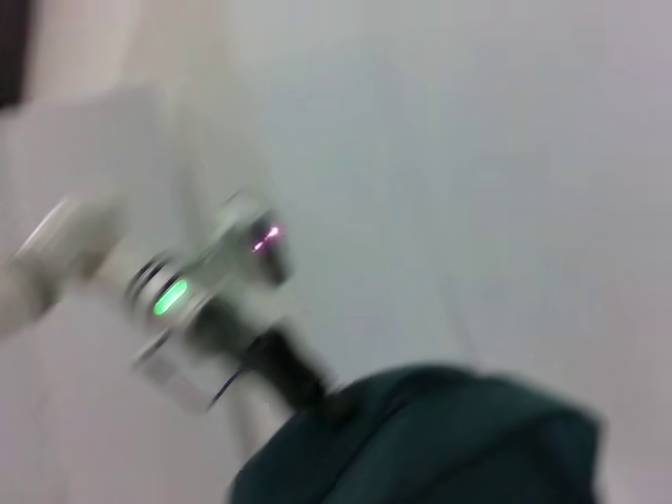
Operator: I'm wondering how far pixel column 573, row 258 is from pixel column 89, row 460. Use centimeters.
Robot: 118.3
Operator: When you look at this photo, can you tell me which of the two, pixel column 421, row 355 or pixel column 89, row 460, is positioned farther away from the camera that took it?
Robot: pixel column 89, row 460
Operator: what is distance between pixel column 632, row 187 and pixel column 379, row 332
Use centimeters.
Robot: 43.9
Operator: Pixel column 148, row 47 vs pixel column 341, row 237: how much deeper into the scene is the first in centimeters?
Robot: 63.5
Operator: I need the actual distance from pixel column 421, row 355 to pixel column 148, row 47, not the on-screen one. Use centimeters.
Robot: 116.1
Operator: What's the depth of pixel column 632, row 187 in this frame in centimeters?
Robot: 57.0
